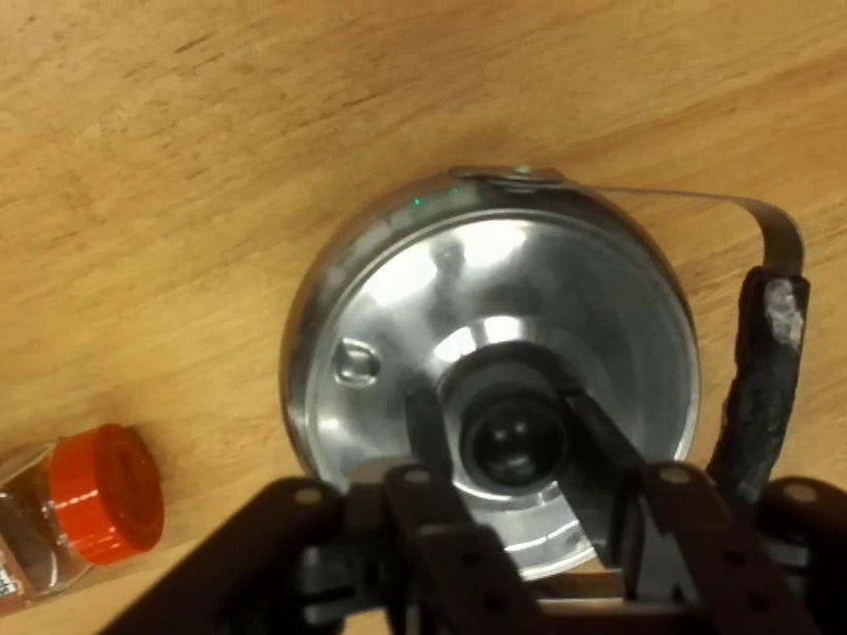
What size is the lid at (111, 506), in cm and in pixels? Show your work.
Physical span ≈ 4.1 cm
Edges: (86, 432), (128, 557)
Apparent span = sqrt((128 - 86)^2 + (557 - 432)^2) = 132 px
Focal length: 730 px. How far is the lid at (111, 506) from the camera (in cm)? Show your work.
Depth = focal length * physical span / apparent span = 730 * 4.1 / 132 = 22.7 cm
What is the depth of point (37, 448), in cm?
23.9
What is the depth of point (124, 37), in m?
0.221
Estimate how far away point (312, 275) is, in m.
0.177
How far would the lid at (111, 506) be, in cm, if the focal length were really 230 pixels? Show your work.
Depth = focal length * physical span / apparent span = 230 * 4.1 / 132 = 7.1 cm
